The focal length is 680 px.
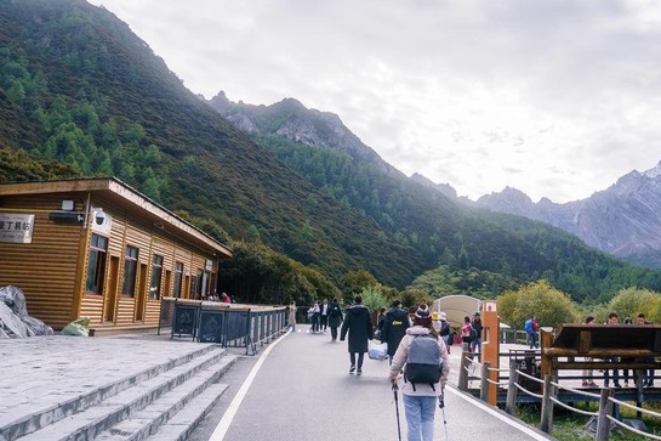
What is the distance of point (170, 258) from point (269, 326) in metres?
5.62

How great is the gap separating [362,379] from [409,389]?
8165mm

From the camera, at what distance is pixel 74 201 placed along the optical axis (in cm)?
1948

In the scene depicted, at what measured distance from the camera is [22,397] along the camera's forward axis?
7.18 m

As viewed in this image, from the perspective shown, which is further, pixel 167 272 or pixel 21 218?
pixel 167 272

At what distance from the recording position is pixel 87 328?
63.6ft

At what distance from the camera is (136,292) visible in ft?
84.1

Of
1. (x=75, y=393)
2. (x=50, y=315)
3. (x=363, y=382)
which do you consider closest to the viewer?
(x=75, y=393)

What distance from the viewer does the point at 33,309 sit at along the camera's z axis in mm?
19499

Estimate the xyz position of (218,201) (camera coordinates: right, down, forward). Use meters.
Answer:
(-12.48, -2.41, 80.59)

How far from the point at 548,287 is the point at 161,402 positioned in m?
36.1

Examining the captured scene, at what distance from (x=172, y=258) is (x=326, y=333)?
12.1 m

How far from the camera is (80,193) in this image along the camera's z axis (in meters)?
19.4

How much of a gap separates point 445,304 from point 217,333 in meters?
19.2

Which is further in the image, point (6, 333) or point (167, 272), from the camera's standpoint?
point (167, 272)

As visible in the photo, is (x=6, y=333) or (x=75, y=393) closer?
(x=75, y=393)

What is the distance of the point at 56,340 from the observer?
54.5 feet

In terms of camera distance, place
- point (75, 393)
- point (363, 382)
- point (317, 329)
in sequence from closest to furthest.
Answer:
point (75, 393) → point (363, 382) → point (317, 329)

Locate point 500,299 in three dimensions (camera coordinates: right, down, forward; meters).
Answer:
(12.00, 5.48, 47.38)

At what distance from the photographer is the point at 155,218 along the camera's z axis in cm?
2455

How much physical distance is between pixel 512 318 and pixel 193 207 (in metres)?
41.6

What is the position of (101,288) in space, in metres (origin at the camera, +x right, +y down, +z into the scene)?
(-6.66, 1.94, 21.36)

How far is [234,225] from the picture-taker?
7489 cm
